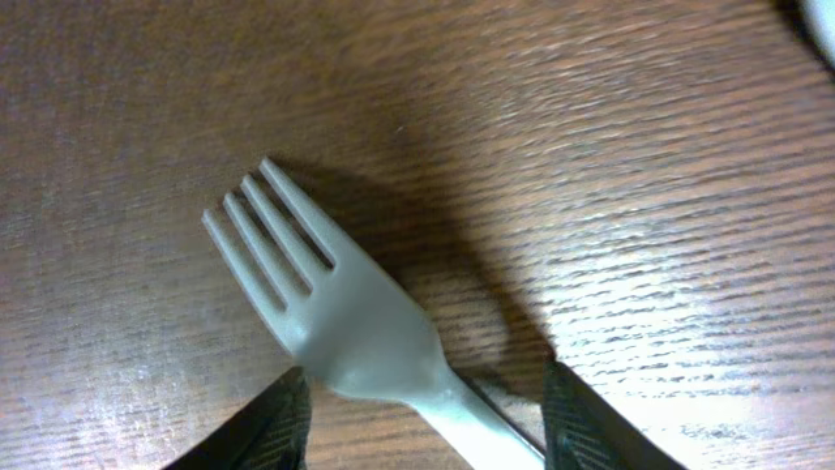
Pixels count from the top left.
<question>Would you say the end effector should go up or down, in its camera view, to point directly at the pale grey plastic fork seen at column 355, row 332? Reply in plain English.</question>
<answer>Head up to aim at the pale grey plastic fork seen at column 355, row 332.</answer>
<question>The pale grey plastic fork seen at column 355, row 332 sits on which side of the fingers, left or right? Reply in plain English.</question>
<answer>Left for the pale grey plastic fork seen at column 355, row 332.</answer>
